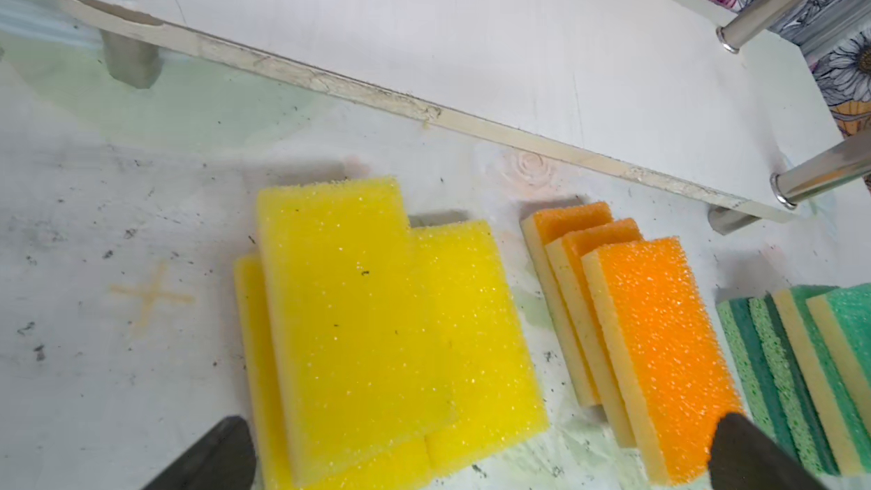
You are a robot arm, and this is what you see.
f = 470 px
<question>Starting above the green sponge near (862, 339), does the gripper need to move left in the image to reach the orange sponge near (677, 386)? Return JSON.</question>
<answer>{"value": "yes"}</answer>
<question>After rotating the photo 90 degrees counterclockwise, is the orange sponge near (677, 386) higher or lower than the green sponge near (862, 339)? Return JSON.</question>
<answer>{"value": "lower"}</answer>
